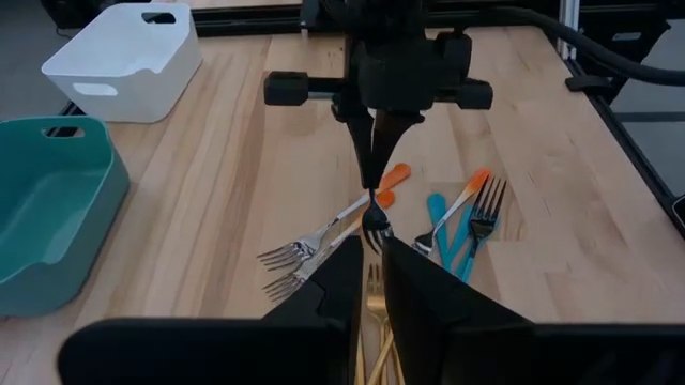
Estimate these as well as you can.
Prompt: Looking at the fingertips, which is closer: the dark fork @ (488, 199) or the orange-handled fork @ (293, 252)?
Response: The orange-handled fork

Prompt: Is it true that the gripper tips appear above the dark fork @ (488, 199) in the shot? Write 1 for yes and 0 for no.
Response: 0

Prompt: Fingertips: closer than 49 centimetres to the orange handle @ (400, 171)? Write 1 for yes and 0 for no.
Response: 1

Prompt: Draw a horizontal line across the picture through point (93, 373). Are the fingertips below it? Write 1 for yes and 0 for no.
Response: 0

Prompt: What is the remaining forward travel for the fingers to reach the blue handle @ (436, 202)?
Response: Approximately 25.8 centimetres

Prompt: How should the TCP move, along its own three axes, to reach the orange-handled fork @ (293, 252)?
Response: Left 6.3 centimetres, down 11.9 centimetres, forward 21.5 centimetres

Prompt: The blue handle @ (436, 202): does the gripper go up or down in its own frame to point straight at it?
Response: Down

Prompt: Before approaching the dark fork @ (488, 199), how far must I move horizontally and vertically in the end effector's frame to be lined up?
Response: Right 14.7 centimetres, down 7.8 centimetres

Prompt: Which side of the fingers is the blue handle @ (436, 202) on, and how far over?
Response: Right 8.9 centimetres

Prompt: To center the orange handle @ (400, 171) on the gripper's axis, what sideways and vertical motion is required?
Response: Right 5.5 centimetres, down 5.7 centimetres

